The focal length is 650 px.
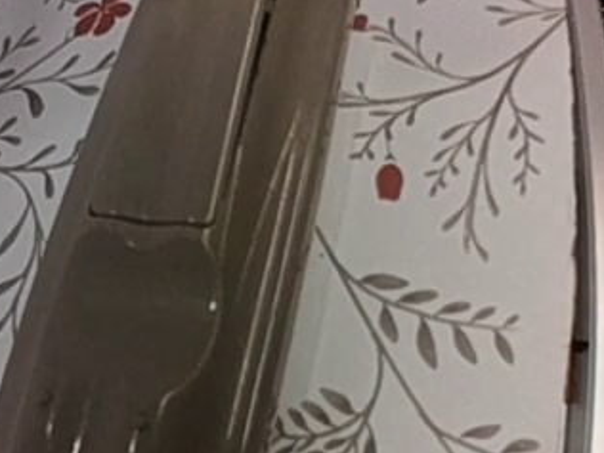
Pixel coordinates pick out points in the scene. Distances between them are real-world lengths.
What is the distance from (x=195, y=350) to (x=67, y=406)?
22 mm

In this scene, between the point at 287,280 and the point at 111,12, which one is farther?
the point at 111,12

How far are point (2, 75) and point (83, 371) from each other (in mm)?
104

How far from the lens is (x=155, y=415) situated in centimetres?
9.1

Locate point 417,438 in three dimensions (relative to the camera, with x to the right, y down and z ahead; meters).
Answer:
(0.020, 0.036, 0.106)

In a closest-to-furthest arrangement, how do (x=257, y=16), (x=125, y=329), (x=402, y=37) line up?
(x=125, y=329), (x=257, y=16), (x=402, y=37)

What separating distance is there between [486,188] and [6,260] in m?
0.103

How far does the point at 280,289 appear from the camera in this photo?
104 mm

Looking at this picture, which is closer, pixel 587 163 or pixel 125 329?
pixel 125 329

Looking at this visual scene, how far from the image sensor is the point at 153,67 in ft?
0.396

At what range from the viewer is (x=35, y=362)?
0.322ft

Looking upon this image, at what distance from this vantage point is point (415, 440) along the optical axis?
0.347 feet

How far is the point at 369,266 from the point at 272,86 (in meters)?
0.038

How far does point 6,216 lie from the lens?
14.0cm

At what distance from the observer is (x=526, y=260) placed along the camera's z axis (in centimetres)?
11.8

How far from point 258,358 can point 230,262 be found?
1.6 cm

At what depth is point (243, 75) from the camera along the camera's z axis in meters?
0.117

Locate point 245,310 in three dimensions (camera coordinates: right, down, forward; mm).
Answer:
(-9, 13, 99)

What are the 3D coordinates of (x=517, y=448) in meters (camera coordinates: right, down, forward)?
(0.037, 0.037, 0.103)

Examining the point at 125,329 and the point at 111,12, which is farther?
the point at 111,12

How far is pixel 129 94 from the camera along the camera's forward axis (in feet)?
0.391

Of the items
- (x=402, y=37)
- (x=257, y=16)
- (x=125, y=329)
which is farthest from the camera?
(x=402, y=37)
